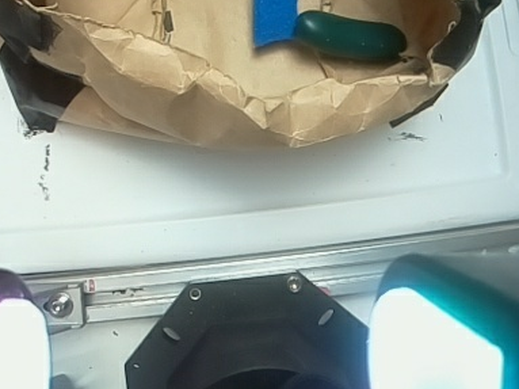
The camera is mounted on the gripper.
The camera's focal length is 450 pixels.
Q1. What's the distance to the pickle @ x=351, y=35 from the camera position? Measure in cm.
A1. 27.1 centimetres

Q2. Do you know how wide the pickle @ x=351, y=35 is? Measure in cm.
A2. 2.4 centimetres

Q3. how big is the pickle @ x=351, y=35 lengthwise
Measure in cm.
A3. 7.0 centimetres

